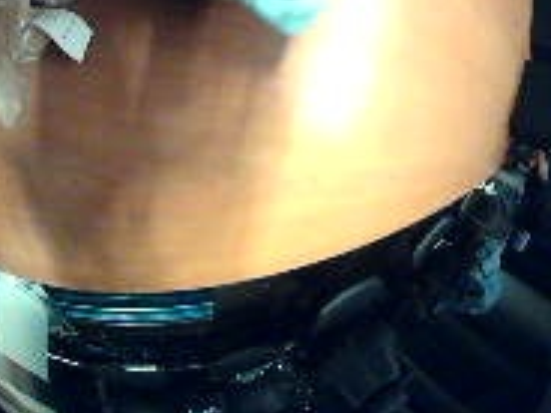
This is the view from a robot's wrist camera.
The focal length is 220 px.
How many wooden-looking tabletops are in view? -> Just one
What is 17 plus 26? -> 17 plus 26 is 43.
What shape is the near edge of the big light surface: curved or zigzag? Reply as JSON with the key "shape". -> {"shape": "curved"}
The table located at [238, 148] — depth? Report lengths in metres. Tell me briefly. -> 0.163 metres.
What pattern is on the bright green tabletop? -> The tabletop is tan, not green
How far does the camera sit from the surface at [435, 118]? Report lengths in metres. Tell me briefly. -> About 0.258 metres.
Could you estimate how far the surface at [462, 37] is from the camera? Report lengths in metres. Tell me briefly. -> Looks like 0.187 metres.
